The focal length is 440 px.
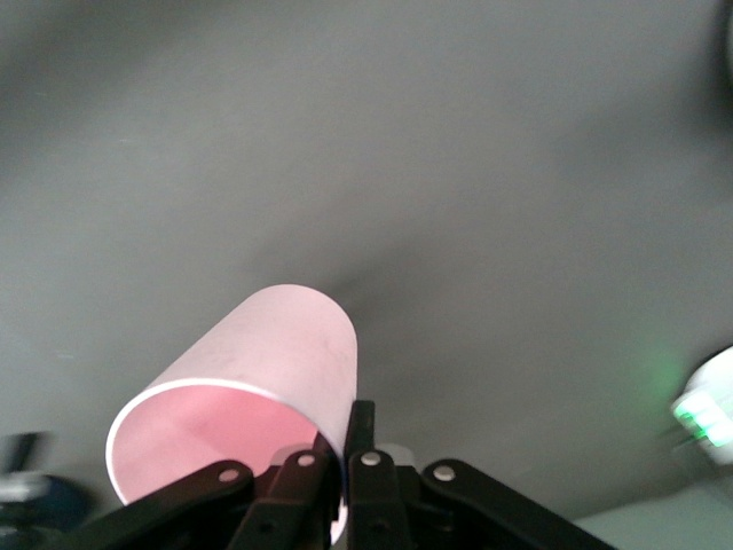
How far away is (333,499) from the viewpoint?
12.9 cm

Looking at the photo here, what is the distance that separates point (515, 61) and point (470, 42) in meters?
0.055

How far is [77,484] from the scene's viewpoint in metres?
0.852

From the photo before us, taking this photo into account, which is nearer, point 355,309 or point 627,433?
point 355,309

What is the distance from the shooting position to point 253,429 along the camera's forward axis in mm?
212

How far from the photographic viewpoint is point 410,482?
0.376 feet

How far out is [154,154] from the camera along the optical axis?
55.6cm

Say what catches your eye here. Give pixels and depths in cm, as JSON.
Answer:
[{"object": "cup", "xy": [269, 356], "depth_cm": 15.5}]

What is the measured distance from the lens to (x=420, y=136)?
530 millimetres

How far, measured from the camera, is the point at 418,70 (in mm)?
499

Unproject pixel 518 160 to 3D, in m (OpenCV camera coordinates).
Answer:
(0.180, -0.140, 0.535)

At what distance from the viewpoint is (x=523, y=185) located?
547mm

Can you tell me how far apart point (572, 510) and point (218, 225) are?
2.556 ft

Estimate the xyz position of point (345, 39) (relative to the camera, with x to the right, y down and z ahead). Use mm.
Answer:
(-27, -264, 490)

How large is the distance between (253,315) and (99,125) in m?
0.504

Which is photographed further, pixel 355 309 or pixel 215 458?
pixel 355 309

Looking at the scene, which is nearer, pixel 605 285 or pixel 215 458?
pixel 215 458

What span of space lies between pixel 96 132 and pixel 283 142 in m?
0.235
